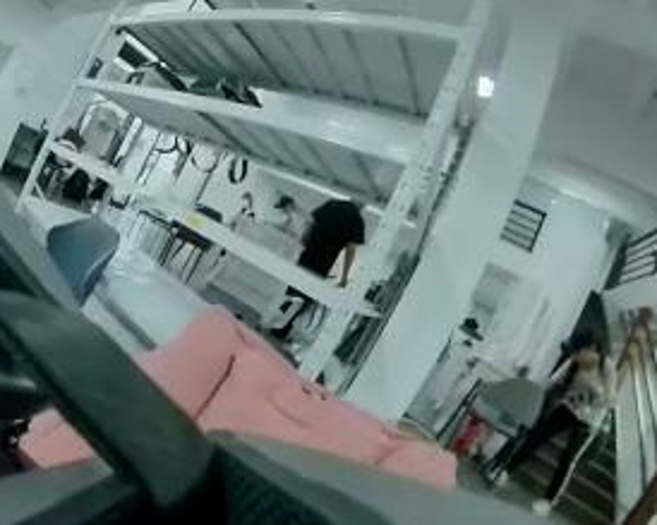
Query: Depth of point (511, 5) from the viewer?
[1] 13.6 meters
[2] 6.7 meters
[3] 1.6 meters
[4] 3.3 meters
Result: [3] 1.6 meters
Query: Depth of point (260, 305) from the viewer?
[1] 4.1 meters
[2] 2.1 meters
Result: [2] 2.1 meters
Query: Depth of point (437, 293) from the viewer?
[1] 0.5 meters
[2] 0.8 meters
[3] 1.3 meters
[4] 2.2 meters
Result: [3] 1.3 meters
Query: Depth of point (380, 63) from the viewer?
[1] 13.9 meters
[2] 1.3 meters
[3] 6.3 meters
[4] 2.9 meters
Result: [2] 1.3 meters
